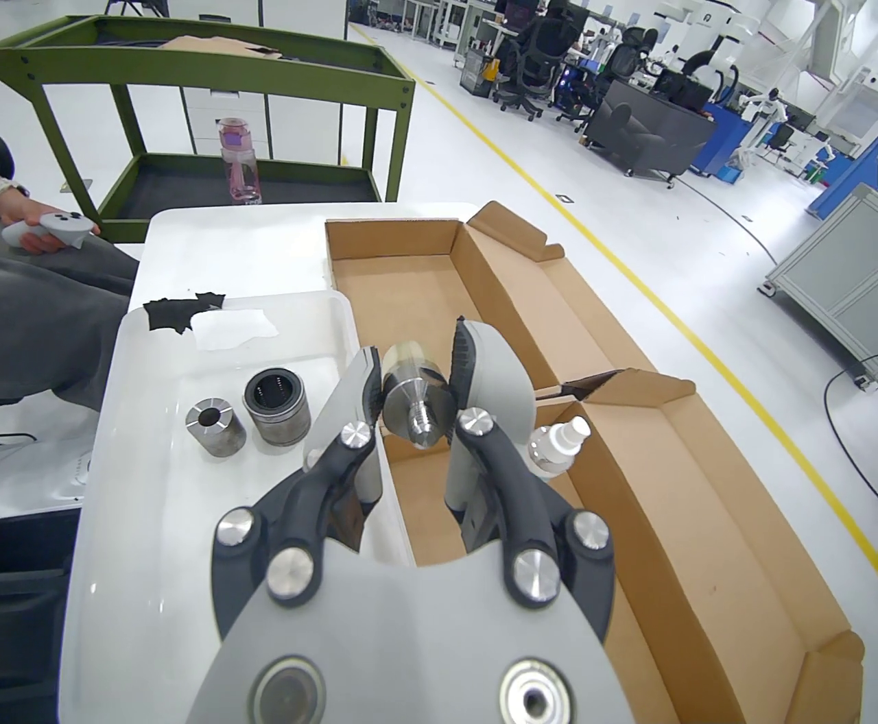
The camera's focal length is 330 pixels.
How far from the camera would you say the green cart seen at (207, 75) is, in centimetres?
51.8 centimetres
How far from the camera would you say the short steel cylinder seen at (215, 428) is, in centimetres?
28.2 centimetres
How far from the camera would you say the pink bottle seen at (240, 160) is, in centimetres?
75.4 centimetres
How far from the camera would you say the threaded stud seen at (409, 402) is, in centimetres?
10.9 centimetres
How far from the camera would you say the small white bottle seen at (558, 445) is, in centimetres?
25.4 centimetres
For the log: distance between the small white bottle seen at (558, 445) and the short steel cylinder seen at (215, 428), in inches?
11.4 inches
